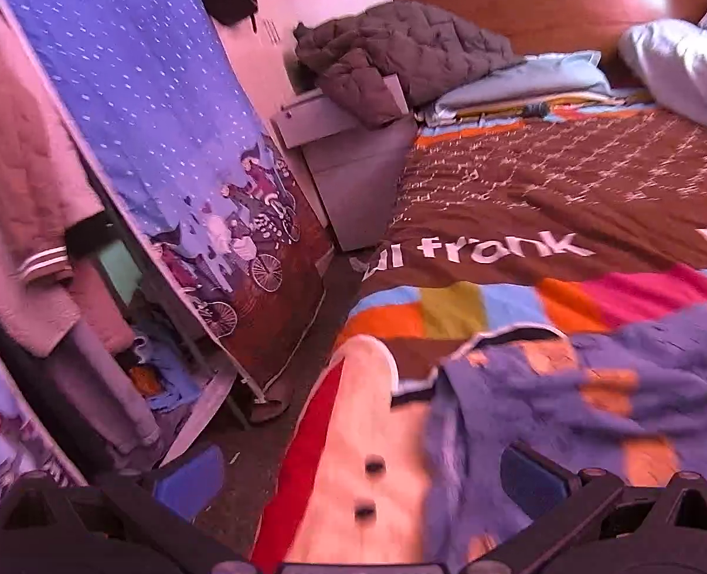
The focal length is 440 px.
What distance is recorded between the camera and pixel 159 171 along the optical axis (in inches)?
30.39

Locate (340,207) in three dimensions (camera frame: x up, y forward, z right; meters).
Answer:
(0.301, 1.616, -0.050)

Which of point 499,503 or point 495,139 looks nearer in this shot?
point 499,503

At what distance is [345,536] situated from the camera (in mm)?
238

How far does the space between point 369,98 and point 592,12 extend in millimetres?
1079

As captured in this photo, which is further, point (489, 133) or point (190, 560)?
point (489, 133)

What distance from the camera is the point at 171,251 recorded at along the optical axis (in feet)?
2.536

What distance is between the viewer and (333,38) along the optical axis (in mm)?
1402

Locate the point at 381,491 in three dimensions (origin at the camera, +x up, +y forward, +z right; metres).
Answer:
(-0.134, 0.262, 0.018)

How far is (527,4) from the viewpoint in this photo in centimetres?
138.9

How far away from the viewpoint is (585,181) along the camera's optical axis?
66.1 cm

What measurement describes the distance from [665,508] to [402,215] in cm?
65.8

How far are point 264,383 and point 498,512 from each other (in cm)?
84.8

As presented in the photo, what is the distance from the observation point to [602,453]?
0.237 metres

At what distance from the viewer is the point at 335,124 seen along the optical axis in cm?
134.8

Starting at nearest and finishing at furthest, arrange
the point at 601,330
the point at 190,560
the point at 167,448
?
the point at 190,560
the point at 601,330
the point at 167,448

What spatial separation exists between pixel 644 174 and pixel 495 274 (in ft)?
1.402

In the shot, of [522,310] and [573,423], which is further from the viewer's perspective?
[522,310]

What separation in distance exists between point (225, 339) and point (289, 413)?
273mm

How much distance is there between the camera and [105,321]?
757mm

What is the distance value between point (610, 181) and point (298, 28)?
1.573 m

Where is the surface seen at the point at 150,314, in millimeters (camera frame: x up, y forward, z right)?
(-67, 1138, -574)

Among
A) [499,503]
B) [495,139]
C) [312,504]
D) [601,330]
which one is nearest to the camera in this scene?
[499,503]
